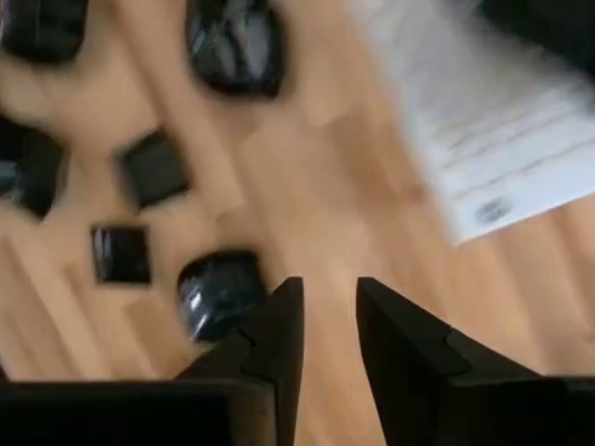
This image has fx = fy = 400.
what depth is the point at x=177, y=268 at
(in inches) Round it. Maybe 16 in.
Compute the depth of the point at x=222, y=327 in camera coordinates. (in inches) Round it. Somewhere near 15 in.
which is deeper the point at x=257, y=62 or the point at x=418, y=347 That would be the point at x=257, y=62.
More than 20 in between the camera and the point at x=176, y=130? No
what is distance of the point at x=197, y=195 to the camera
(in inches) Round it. 15 in from the camera.
